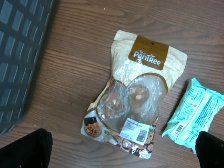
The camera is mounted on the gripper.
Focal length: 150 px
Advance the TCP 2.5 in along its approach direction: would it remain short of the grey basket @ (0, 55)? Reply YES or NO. YES
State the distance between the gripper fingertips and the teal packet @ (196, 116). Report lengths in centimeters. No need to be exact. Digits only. 24
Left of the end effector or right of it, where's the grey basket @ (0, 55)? left
